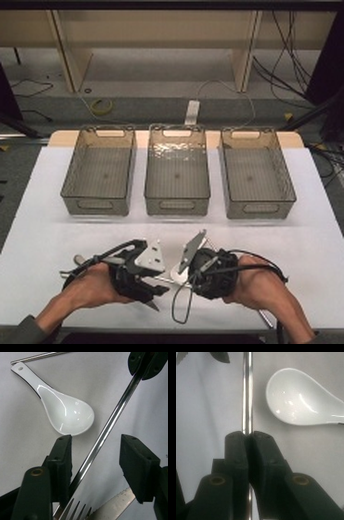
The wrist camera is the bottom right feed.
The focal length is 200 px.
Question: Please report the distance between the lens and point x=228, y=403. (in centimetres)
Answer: 17.1 centimetres

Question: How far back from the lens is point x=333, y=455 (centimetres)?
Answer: 18.6 centimetres

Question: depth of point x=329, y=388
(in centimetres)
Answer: 18.6 centimetres

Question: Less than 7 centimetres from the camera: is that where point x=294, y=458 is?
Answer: no

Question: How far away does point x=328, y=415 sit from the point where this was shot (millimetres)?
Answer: 177 millimetres

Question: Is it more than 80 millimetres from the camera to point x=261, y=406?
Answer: yes

